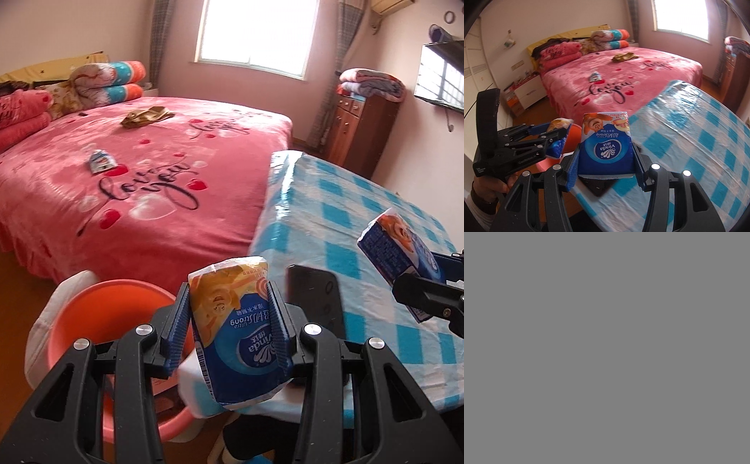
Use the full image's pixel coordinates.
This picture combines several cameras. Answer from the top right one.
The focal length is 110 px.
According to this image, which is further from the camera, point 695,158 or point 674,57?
point 674,57

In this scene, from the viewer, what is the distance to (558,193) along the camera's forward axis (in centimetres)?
5.0

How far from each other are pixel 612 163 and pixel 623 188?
0.405 feet

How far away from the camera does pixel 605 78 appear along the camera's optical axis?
2.539 feet

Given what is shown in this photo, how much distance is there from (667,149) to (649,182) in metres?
0.185

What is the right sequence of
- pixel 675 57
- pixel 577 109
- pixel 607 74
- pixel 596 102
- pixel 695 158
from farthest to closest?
pixel 675 57 > pixel 607 74 > pixel 577 109 > pixel 596 102 > pixel 695 158

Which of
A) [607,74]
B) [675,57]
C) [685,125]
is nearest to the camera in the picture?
[685,125]

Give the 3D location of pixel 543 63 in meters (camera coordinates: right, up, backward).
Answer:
(-0.945, 0.807, -1.257)

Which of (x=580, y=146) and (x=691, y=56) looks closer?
(x=580, y=146)

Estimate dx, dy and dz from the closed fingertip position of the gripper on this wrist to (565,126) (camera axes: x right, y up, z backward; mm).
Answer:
(-76, 23, -55)

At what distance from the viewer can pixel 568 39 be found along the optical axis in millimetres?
1438

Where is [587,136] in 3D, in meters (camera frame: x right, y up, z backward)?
(-0.021, -0.018, -0.109)

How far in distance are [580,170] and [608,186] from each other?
0.377 ft

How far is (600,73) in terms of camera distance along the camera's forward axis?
0.872 meters

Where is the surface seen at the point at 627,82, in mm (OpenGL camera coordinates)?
(122, 227, -671)

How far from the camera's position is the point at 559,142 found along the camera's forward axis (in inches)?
6.75

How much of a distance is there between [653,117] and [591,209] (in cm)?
26.6

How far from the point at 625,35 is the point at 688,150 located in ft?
7.505

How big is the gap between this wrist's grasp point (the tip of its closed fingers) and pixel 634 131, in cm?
14.6

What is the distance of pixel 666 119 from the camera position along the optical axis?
27.4cm

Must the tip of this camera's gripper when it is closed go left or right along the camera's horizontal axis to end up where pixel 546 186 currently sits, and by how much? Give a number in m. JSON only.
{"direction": "left", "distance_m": 0.041}

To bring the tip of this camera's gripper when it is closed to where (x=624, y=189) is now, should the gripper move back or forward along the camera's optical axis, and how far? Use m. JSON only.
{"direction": "forward", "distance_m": 0.043}

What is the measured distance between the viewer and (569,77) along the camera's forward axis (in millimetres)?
913

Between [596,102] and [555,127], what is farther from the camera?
[596,102]

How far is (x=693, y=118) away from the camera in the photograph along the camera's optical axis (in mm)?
261

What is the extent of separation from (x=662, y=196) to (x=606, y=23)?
9.850ft

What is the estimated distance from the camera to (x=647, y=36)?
85.21 inches
